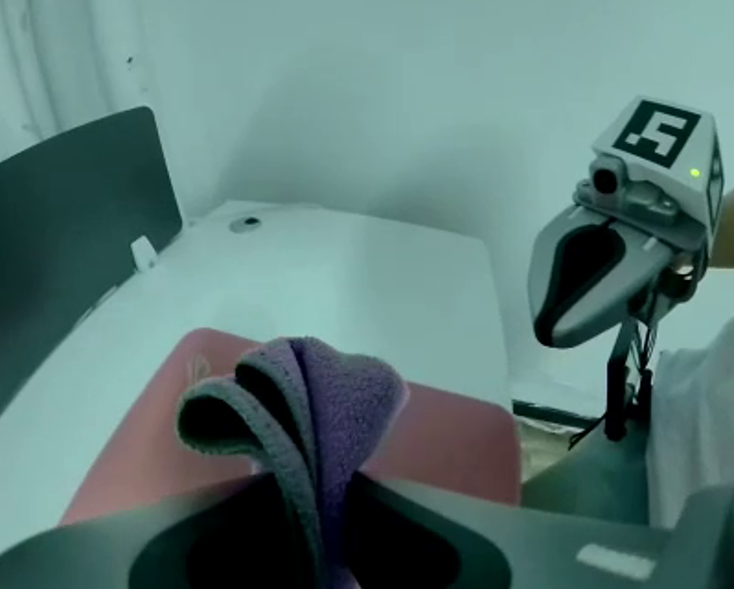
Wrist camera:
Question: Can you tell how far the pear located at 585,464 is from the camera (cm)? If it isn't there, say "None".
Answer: None

